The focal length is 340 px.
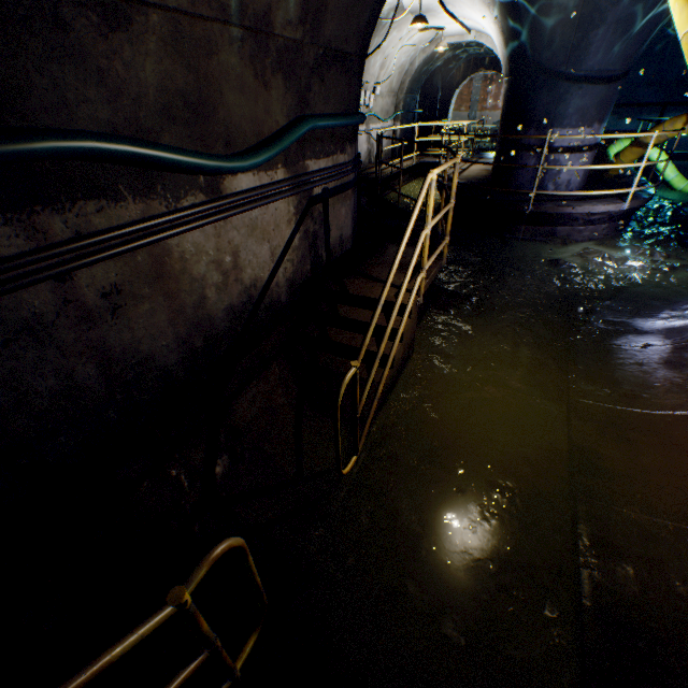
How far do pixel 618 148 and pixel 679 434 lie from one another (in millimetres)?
12539

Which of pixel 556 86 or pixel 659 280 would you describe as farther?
pixel 556 86

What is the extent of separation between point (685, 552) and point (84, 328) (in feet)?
13.7

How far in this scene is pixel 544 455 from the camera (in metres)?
3.21

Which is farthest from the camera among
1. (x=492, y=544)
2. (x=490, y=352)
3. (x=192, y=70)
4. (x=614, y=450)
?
(x=490, y=352)

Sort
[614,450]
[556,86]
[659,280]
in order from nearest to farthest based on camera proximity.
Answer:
[614,450]
[659,280]
[556,86]

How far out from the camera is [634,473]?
2848 mm

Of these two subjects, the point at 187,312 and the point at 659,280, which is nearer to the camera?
the point at 187,312

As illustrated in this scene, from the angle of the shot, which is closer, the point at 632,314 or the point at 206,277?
the point at 206,277

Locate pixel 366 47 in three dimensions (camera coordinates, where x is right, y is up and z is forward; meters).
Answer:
(0.28, 3.77, 4.38)

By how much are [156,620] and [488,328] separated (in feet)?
16.1

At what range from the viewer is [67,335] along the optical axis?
203 centimetres

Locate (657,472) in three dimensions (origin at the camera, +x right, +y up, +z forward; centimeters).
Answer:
(257, -105, 282)

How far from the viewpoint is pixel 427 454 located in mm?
3254

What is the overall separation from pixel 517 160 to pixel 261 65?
7.36m

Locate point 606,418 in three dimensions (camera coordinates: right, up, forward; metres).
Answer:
(2.57, -0.73, 3.37)

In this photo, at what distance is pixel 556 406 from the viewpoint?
3.72 m

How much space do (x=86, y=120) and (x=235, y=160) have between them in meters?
1.00

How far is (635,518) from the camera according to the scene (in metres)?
2.55

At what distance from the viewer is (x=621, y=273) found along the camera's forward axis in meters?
6.06

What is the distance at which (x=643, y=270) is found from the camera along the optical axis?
20.1 feet

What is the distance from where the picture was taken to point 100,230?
80.6 inches

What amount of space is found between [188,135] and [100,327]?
56.5 inches
